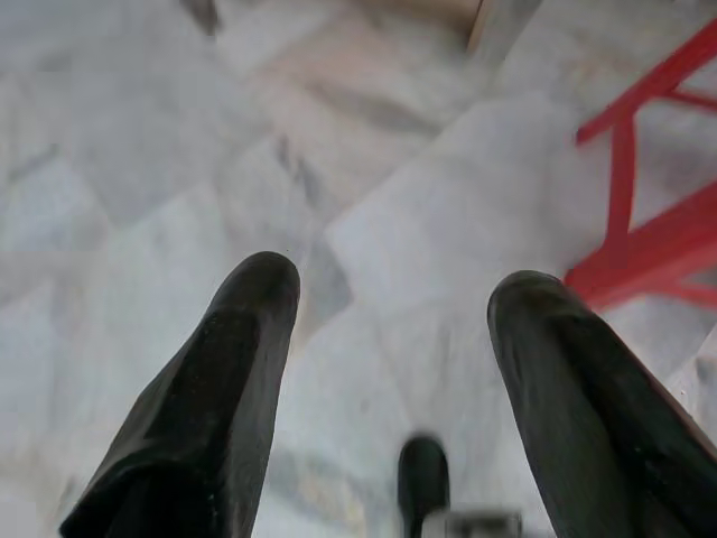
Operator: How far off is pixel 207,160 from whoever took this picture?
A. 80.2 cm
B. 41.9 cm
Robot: A.
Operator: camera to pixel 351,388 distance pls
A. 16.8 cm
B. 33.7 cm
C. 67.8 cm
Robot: C.
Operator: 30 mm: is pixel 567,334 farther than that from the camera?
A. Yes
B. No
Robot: A.
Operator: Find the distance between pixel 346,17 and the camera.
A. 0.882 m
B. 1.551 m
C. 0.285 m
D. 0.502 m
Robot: A.
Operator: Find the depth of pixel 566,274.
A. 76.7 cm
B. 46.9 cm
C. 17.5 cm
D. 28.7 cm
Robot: A.
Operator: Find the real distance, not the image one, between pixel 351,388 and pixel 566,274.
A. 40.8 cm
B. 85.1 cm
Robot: A.
